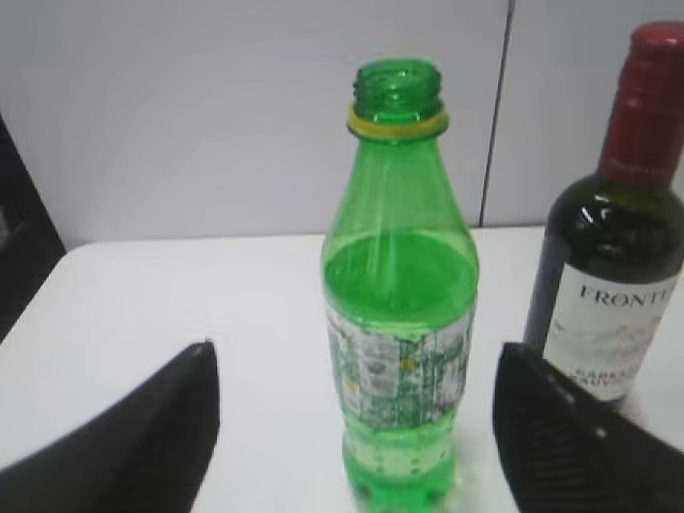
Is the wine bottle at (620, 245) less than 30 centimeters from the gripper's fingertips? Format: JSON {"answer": true}
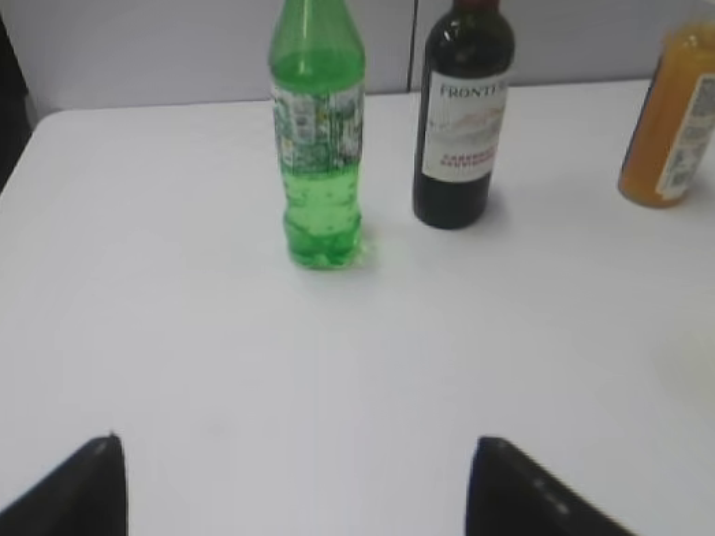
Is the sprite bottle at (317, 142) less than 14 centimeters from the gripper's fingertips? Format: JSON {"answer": false}
